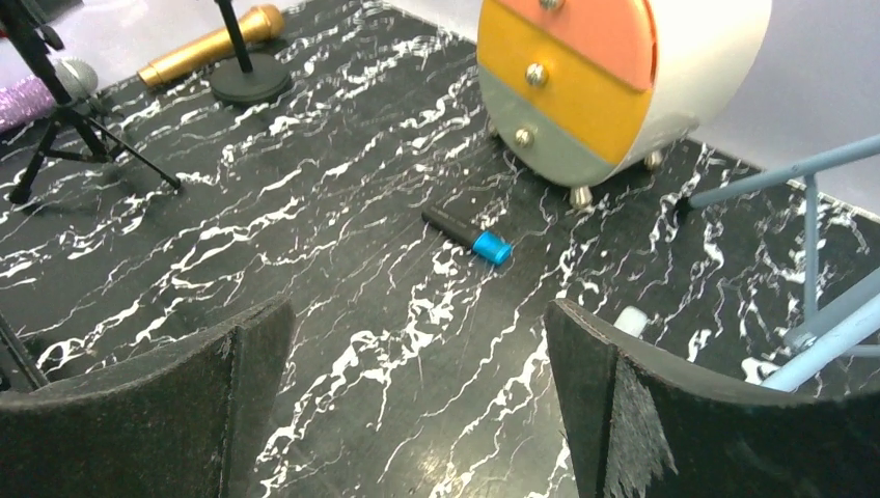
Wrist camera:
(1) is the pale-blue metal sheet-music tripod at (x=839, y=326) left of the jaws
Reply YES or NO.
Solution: NO
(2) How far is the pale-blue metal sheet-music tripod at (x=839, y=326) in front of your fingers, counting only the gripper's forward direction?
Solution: approximately 47 millimeters
